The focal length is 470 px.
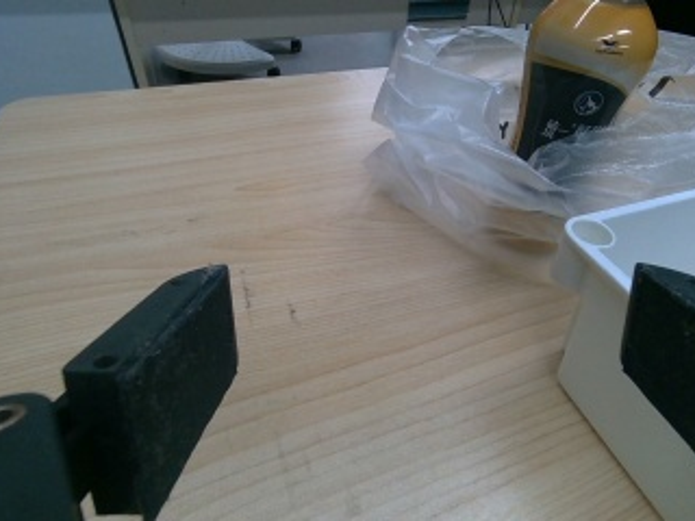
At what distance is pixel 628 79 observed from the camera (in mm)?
208

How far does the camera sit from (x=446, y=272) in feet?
0.887

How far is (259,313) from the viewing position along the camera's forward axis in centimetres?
24.6

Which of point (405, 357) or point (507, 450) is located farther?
point (405, 357)

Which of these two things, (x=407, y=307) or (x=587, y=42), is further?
(x=407, y=307)

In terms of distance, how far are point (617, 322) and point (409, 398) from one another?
0.093 meters

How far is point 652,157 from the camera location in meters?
0.197

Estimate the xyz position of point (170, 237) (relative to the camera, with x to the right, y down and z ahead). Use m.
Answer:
(-0.105, -0.014, 0.289)

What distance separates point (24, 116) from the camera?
39.7cm

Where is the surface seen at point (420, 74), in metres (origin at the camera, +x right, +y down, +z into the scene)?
(0.040, -0.101, 0.253)

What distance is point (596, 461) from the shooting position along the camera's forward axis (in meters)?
0.188

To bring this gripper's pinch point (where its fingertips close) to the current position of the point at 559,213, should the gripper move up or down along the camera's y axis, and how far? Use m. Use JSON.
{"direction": "up", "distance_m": 0.027}

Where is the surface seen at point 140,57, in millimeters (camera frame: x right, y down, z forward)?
(-551, -543, 1294)

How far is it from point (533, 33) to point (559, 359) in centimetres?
16.1

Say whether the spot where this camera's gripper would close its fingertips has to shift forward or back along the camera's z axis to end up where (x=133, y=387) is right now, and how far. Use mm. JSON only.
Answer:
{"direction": "back", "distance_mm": 48}

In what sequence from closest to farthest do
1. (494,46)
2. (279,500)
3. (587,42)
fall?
(279,500)
(587,42)
(494,46)

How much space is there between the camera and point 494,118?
0.867 ft

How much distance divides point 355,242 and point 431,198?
56 millimetres

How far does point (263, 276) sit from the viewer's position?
26.6 centimetres

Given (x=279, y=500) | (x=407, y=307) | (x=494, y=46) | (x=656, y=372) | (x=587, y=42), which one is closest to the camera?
(x=656, y=372)

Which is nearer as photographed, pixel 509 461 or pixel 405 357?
pixel 509 461

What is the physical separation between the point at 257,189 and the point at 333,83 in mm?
192

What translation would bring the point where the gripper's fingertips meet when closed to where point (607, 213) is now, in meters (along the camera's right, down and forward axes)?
(0.086, -0.026, 0.069)

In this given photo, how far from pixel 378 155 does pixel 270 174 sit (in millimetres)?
83

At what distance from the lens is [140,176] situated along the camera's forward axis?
0.335 meters

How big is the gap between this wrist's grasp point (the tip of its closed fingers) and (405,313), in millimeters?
137

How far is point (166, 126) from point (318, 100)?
0.434 ft
